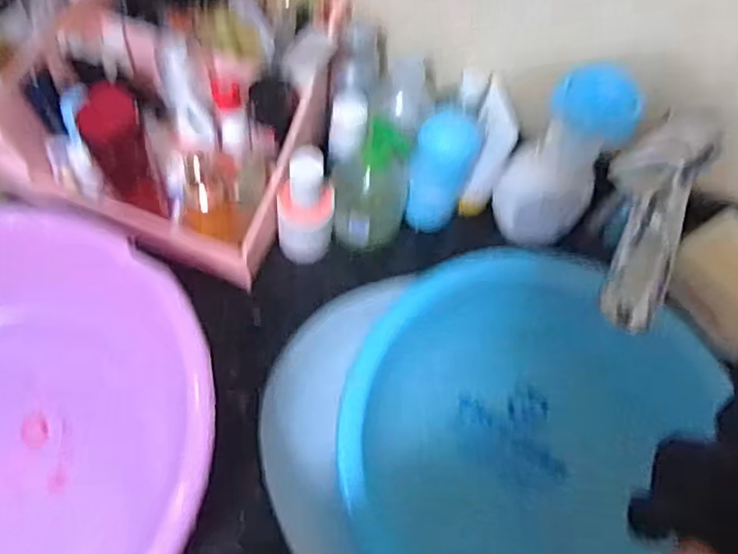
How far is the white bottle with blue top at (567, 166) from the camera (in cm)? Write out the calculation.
Edges: (621, 66), (512, 243)
Real span: about 18.1 cm
Span in pixels = sqrt((621 - 512)^2 + (243 - 66)^2) = 208 px
Focal length: about 640 px
Distance from the camera = focal length * real span / span in pixels = 640 * 18.1 / 208 = 55.7 cm
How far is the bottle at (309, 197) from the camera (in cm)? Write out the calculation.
Edges: (305, 146), (305, 264)
Real span: about 10.7 cm
Span in pixels = 264 - 146 = 118 px
Distance from the camera = focal length * real span / span in pixels = 640 * 10.7 / 118 = 58.0 cm
